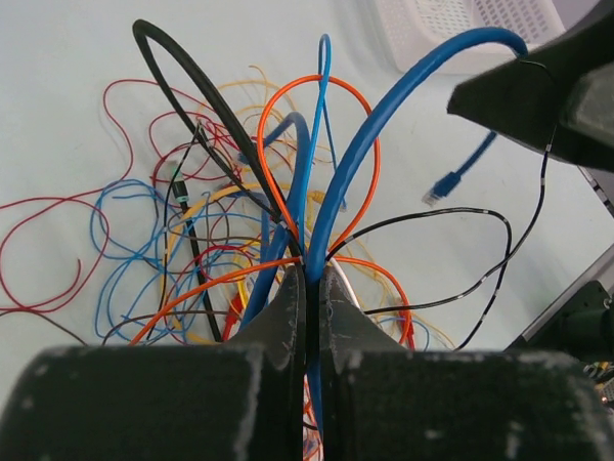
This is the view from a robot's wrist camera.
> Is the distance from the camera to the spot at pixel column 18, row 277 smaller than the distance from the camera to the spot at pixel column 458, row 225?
Yes
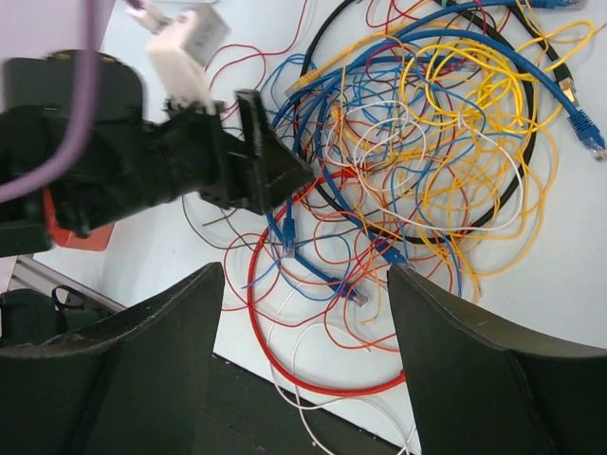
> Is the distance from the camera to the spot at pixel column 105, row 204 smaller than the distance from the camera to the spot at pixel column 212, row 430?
Yes
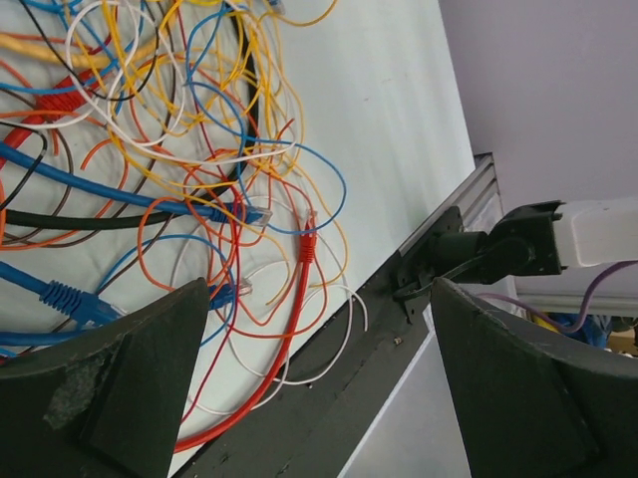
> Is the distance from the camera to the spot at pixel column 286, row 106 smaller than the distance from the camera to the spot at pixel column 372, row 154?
Yes
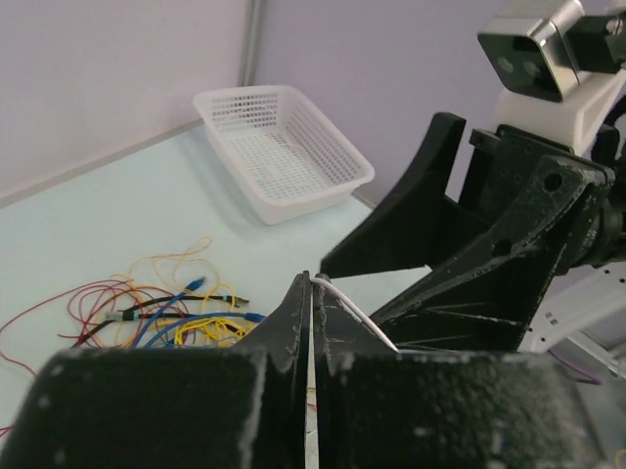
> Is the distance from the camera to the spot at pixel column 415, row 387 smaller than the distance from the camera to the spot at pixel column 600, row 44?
Yes
